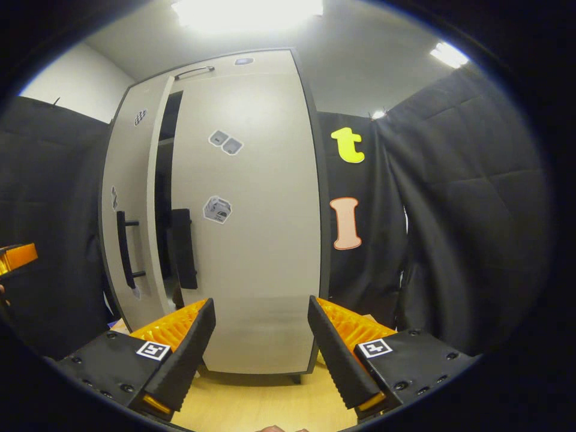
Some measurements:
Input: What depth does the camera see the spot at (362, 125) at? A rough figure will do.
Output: around 45 inches
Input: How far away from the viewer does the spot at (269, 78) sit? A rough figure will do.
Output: around 12 inches
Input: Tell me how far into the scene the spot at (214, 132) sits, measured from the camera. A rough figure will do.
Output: around 11 inches
